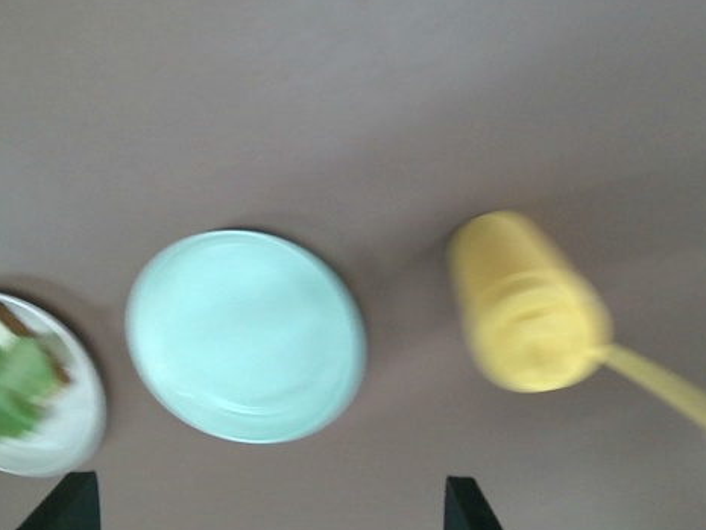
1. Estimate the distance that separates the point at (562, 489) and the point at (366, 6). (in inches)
About 17.4 in.
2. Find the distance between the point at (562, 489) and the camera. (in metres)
Looks like 0.537 m.
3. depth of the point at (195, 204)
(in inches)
18.9 in.
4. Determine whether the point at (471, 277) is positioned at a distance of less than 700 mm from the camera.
yes
